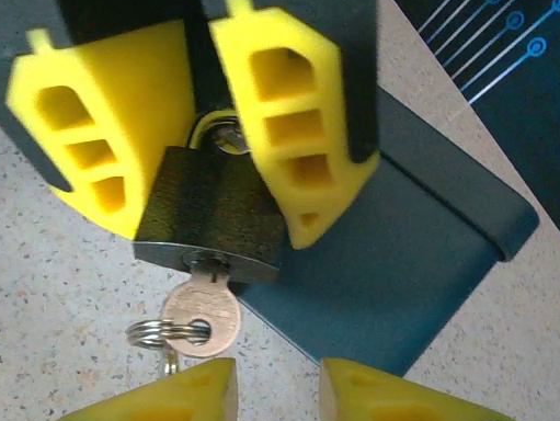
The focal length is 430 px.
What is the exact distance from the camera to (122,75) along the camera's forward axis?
81 mm

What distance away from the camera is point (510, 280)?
1.218 ft

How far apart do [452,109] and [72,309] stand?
42.9 centimetres

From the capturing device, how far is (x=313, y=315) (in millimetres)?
124

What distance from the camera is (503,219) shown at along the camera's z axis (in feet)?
0.40

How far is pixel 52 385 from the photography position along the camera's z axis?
18.1cm

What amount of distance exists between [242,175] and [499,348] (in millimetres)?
305

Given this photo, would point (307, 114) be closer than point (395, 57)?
Yes

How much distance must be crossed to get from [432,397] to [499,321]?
0.31m

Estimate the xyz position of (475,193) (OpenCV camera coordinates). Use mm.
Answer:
(56, -5, 123)

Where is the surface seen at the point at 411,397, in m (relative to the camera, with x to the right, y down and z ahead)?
(0.022, 0.031, 0.071)

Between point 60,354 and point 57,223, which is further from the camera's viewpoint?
point 57,223

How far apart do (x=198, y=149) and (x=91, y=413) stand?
5.8 centimetres

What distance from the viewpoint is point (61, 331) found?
0.19 meters

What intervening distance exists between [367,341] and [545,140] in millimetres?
427

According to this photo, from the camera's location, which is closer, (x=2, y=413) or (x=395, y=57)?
(x=2, y=413)

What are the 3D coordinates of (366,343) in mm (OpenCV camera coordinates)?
(25, 38, 123)

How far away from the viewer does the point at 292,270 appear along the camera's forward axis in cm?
12.6

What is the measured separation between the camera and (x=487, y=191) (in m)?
0.12

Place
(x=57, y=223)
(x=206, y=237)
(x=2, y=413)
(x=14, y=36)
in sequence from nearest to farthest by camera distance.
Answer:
(x=14, y=36) → (x=206, y=237) → (x=2, y=413) → (x=57, y=223)

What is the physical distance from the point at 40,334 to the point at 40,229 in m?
0.05

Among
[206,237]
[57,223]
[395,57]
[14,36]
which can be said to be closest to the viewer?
[14,36]

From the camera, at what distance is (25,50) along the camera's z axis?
2.82 inches
